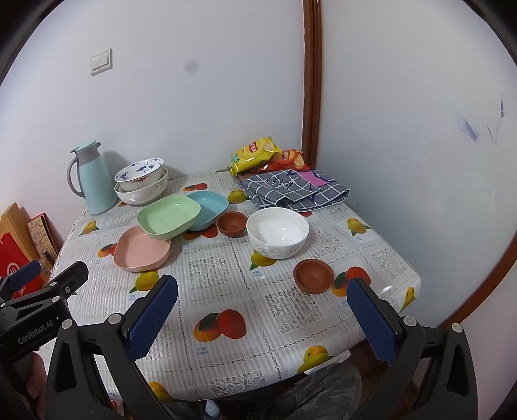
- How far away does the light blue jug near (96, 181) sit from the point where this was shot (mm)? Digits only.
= 470
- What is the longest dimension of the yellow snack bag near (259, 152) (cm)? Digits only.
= 17
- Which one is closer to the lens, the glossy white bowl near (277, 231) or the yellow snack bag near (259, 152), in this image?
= glossy white bowl
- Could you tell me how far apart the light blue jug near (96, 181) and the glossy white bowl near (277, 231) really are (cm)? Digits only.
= 59
